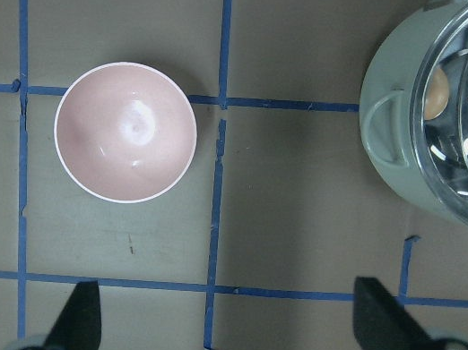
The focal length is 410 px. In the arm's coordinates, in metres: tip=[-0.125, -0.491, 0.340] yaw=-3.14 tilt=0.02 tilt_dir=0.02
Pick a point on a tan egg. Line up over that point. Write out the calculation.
Tan egg: at (438, 89)
Spot straight below the gripper: (208, 158)
Gap right in the picture: about 0.235 m
Gap up in the picture: about 0.082 m
Picture right, in the arm's axes = (cos(yaw), sin(yaw)) = (cos(-3.14), sin(-3.14)) = (-1.000, -0.002)
Picture up, in the arm's axes = (-sin(yaw), cos(yaw)) = (0.002, -1.000)
Move = gap right * picture right + gap up * picture up = 0.235 * (-1.000, -0.002) + 0.082 * (0.002, -1.000) = (-0.235, -0.082) m
Target = tip + move = (-0.125, -0.491) + (-0.235, -0.082) = (-0.360, -0.573) m
Distance to move = sqrt((-0.235)^2 + (-0.082)^2) = 0.249 m
Already lined up (within 0.02 m)? 0.249 >= 0.02, so no
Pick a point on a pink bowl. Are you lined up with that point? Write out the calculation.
Pink bowl: at (126, 127)
Spot straight below the gripper: (208, 158)
Gap right in the picture: about -0.098 m
Gap up in the picture: about 0.039 m
Picture right, in the arm's axes = (cos(yaw), sin(yaw)) = (cos(-3.14), sin(-3.14)) = (-1.000, -0.002)
Picture up, in the arm's axes = (-sin(yaw), cos(yaw)) = (0.002, -1.000)
Move = gap right * picture right + gap up * picture up = -0.098 * (-1.000, -0.002) + 0.039 * (0.002, -1.000) = (0.098, -0.039) m
Target = tip + move = (-0.125, -0.491) + (0.098, -0.039) = (-0.027, -0.530) m
Distance to move = sqrt(0.098^2 + (-0.039)^2) = 0.105 m
Lined up (within 0.02 m)? 0.105 >= 0.02, so no
